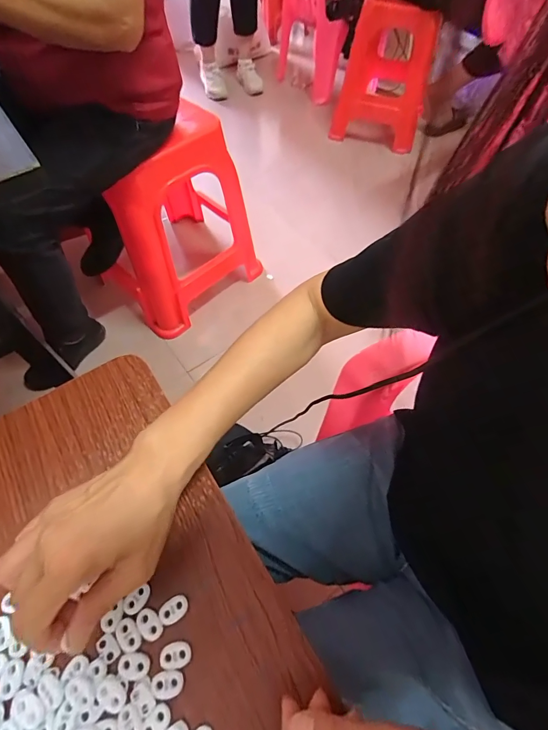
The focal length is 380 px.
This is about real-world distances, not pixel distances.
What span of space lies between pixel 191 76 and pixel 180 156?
1.572 m

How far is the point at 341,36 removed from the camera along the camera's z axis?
1.632 metres

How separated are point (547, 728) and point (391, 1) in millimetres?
1688

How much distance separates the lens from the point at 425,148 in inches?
59.29

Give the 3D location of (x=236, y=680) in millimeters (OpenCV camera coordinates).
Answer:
(-28, 231, 295)

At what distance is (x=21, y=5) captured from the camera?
1.417 feet

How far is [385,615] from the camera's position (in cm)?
41.5

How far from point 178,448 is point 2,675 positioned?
0.203 meters

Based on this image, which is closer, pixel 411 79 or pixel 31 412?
pixel 31 412

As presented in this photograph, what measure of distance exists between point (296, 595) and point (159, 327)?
28.87 inches

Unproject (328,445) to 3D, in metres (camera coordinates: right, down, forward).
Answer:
(0.072, 0.105, 0.508)

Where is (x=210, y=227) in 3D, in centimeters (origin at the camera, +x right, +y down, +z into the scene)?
(-21.7, -47.0, 123.8)

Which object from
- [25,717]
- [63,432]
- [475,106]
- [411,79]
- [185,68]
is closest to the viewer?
[25,717]

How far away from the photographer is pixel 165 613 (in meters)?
0.309

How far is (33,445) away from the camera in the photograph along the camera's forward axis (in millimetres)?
377

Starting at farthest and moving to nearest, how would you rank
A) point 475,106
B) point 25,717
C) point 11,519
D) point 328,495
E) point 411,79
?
point 475,106 → point 411,79 → point 328,495 → point 11,519 → point 25,717

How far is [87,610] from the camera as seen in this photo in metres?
0.263

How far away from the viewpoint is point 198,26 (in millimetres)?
1480

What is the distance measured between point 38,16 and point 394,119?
1340mm

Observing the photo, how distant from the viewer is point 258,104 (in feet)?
5.768

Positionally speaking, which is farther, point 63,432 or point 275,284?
point 275,284

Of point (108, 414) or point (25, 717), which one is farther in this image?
point (108, 414)

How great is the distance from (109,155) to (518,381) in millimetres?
726
